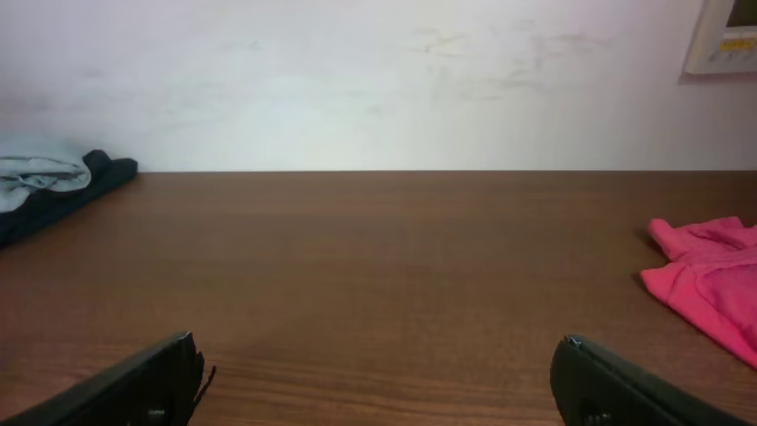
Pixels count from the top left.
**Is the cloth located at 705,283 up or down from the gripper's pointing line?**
Down

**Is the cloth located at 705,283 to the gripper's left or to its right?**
Right

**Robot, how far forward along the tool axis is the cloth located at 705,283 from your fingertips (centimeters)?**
20.7 centimetres

